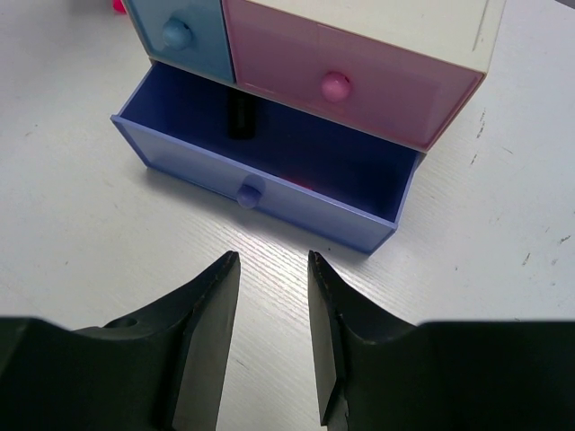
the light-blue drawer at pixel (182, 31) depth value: 232 mm
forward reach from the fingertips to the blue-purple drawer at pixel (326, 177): 160 mm
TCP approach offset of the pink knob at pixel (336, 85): 121 mm
